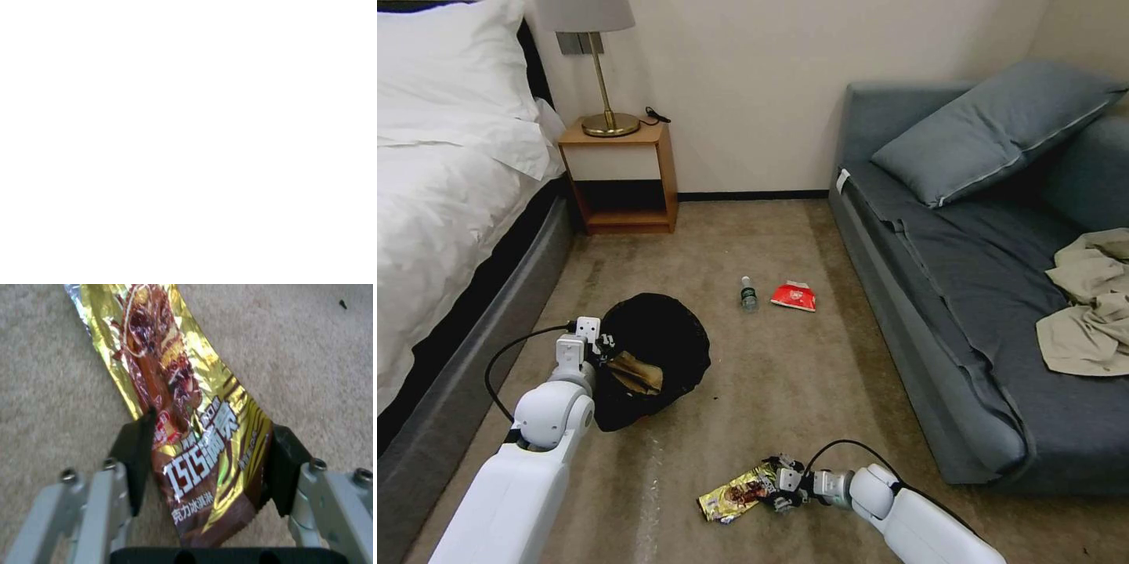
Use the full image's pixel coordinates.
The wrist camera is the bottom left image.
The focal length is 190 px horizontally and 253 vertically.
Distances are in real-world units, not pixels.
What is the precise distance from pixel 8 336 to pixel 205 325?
0.141m

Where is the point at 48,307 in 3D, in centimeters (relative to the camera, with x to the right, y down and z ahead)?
(-9.5, -6.2, 13.0)

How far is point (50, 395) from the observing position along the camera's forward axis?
0.383ft

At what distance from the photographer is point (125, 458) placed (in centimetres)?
8.2

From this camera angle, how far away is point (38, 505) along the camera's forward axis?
0.064m

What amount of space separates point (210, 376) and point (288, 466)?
6.8cm

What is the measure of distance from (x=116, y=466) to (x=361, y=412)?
22.9 cm

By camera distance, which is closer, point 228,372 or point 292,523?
point 292,523

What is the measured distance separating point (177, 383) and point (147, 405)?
0.079 feet

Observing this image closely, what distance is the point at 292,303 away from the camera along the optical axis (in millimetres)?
209

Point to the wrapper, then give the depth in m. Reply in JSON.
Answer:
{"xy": [182, 401], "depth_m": 0.130}

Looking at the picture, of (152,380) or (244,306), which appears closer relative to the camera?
(152,380)

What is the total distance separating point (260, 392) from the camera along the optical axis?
0.162m

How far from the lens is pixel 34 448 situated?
0.350ft

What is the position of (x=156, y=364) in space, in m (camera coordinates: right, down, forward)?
(-0.021, -0.032, 0.133)

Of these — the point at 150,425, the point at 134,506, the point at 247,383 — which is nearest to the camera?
the point at 134,506

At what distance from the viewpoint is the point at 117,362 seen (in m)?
0.125

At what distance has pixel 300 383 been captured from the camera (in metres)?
0.174
